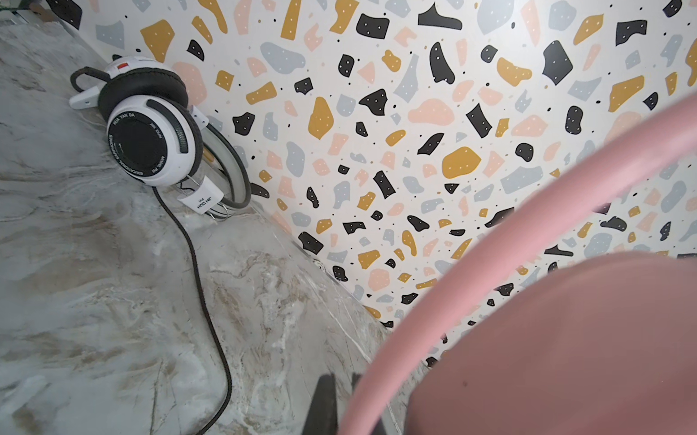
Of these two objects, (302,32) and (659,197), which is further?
(659,197)

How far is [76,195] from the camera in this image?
0.312 metres

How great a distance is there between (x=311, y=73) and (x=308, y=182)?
17.6cm

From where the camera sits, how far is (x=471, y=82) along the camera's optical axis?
469mm

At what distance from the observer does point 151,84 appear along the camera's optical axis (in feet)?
1.150

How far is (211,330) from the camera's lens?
1.152 feet

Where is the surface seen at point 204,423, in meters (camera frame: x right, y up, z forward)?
(-0.144, -0.193, 0.298)

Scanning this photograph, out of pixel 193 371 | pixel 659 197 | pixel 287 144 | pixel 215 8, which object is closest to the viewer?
pixel 193 371

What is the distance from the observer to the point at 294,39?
439 mm

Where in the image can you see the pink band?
(460, 275)

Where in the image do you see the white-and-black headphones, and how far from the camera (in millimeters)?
(146,136), 335 millimeters

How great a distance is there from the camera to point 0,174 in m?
0.270

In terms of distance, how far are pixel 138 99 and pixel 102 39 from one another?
202mm

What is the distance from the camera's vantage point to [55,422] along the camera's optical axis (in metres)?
0.219

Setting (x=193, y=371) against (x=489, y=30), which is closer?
(x=193, y=371)

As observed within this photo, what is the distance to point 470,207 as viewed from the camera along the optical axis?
0.586 m

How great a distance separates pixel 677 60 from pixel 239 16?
643mm

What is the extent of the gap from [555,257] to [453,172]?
0.314m

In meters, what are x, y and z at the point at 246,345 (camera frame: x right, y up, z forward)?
(-0.131, -0.153, 0.382)
